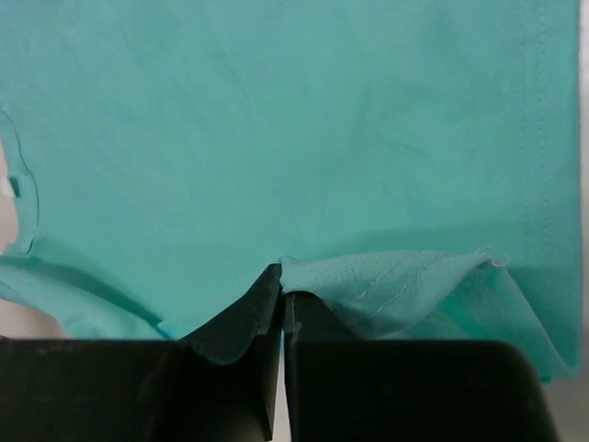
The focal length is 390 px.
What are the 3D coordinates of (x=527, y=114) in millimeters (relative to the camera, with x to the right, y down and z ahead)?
(88, -40, 145)

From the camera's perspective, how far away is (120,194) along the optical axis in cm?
34.1

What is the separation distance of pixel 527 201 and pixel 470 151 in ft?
0.096

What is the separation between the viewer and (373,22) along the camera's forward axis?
17.8 cm

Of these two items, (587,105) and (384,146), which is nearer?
(587,105)

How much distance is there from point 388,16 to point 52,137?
37.1 cm

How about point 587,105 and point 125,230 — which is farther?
point 125,230

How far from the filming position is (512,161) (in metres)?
0.150

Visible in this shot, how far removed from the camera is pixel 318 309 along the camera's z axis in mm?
99

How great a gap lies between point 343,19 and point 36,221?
441mm

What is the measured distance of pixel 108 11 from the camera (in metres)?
0.307

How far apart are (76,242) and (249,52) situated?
0.978 ft

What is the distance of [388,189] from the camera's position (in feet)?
0.600

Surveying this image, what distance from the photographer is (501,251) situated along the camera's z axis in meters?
0.156

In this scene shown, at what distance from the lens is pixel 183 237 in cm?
29.5

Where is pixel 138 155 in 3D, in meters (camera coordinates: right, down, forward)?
(-0.125, -0.052, 0.315)

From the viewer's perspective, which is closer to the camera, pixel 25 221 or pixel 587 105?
pixel 587 105

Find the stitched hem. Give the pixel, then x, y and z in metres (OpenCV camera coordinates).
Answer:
(537, 138), at (0.091, -0.031, 0.144)
